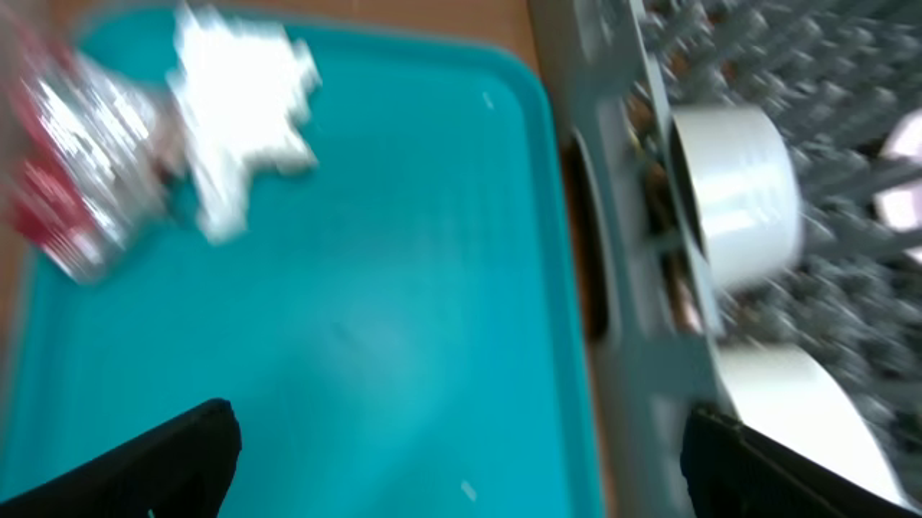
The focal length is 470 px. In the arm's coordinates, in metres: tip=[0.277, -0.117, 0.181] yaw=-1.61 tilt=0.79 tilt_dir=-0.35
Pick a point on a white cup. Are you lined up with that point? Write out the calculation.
White cup: at (735, 170)
Where the gripper would land if lowered straight down: (363, 407)
Offset right in the image ≈ 0.166 m
Offset up in the image ≈ 0.119 m
Image right, in the arm's axes = (cos(yaw), sin(yaw)) = (cos(-1.61), sin(-1.61)) = (-0.039, -0.999)
Image up, in the arm's axes = (-sin(yaw), cos(yaw)) = (0.999, -0.039)
Move = offset right × image right + offset up × image up = 0.166 × (-0.039, -0.999) + 0.119 × (0.999, -0.039) = (0.112, -0.170) m
New position = tip + move = (0.277, -0.117) + (0.112, -0.170) = (0.389, -0.287) m
Distance to move = √(0.112² + (-0.170)²) = 0.204 m
Lined up (within 0.02 m)? 0.204 ≥ 0.02, so no
